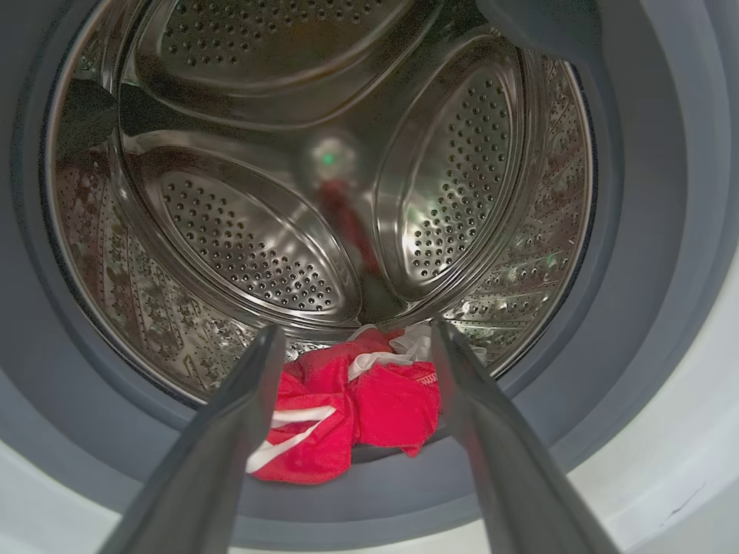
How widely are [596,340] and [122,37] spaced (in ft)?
1.593

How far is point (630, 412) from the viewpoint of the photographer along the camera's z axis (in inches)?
7.16

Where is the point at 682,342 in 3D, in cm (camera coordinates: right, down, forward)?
(14.1, 2.9, 16.5)

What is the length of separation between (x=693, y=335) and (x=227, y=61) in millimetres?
456

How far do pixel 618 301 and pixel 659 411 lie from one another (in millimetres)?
66

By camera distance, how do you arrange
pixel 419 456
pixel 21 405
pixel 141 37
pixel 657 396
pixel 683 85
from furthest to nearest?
pixel 141 37, pixel 419 456, pixel 657 396, pixel 21 405, pixel 683 85

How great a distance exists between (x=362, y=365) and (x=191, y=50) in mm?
365

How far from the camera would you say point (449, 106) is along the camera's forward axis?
43.2cm

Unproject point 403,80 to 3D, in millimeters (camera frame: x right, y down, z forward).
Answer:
(38, -214, 417)

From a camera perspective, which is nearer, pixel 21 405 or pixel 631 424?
pixel 21 405

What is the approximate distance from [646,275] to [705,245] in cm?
2.5

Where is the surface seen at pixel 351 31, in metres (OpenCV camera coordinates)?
(-0.018, -0.254, 0.398)

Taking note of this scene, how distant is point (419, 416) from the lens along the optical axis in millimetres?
248

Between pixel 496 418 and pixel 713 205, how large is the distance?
133 millimetres

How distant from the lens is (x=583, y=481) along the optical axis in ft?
0.688

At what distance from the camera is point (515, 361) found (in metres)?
0.252

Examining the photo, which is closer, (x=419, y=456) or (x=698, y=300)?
(x=698, y=300)

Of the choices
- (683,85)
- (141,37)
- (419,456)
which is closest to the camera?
(683,85)

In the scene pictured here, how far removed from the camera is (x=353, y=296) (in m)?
0.541

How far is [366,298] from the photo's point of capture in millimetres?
544

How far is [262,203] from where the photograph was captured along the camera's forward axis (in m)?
0.477

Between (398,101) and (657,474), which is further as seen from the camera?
(398,101)

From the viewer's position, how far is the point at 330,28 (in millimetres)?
397
